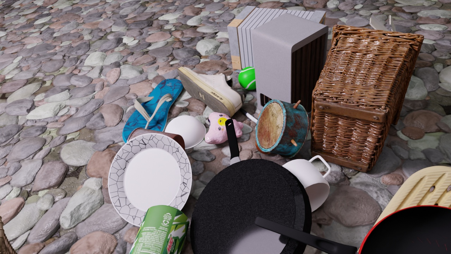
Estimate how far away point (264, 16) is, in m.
0.900
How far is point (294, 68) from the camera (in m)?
0.708
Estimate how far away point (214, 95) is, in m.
0.848
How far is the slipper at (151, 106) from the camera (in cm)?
88.9
